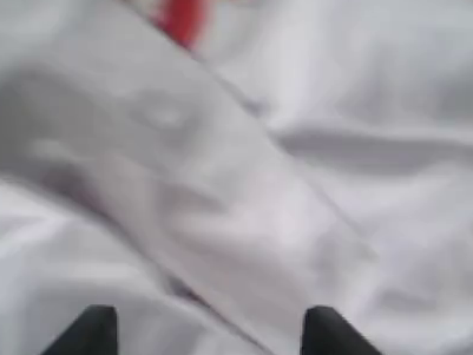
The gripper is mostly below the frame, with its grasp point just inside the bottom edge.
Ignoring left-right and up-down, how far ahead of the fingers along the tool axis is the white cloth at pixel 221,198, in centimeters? About 7.4 cm, forward only.
